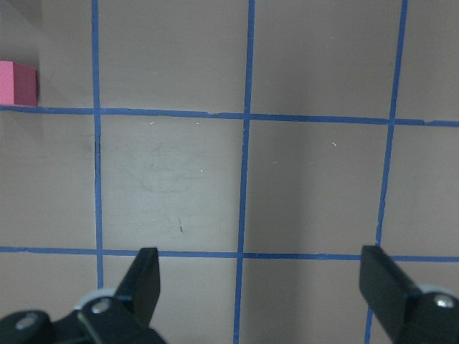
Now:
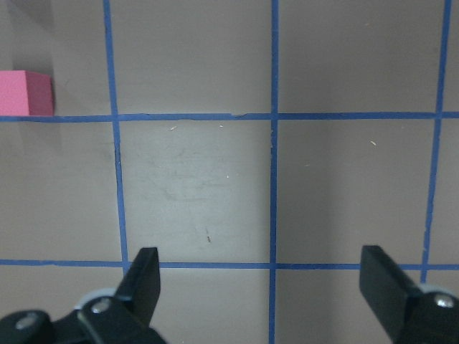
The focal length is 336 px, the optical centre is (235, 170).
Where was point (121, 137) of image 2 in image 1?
[102, 130]
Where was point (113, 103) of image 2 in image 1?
[96, 97]
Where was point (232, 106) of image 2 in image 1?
[207, 105]
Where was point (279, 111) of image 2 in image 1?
[251, 112]
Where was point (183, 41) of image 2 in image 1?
[164, 43]
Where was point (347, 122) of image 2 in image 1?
[311, 125]
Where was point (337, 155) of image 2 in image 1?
[302, 154]
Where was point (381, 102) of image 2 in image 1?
[342, 108]
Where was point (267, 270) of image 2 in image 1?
[235, 259]
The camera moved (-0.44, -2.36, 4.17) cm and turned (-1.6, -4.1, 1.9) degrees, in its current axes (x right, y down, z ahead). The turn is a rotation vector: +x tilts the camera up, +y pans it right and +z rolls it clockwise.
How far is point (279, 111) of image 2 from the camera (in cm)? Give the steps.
Same point in image 1: (251, 112)
Lens distortion: small
Corrected for the turn = (251, 112) rotated by (1.6, 4.1, -1.9) degrees = (273, 101)
Parallax in y = 101 - 111 = -10 px
Pixels from centre = 101 - 170 = -69 px
Depth = (focal length · move down - pixels from centre · move ahead) / parallax = (336 · (-2.36) - (-69) · 4.17) / (-10) = (-792.96 - (-287.73)) / (-10) = -505.23 / (-10) = 50.5 cm
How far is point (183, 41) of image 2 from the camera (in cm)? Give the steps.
Same point in image 1: (164, 43)
Lens distortion: small
Corrected for the turn = (164, 43) rotated by (1.6, 4.1, -1.9) degrees = (184, 36)
Parallax in y = 36 - 41 = -5 px, too small to triangulate
Depth by eye ≈ 48.6 cm
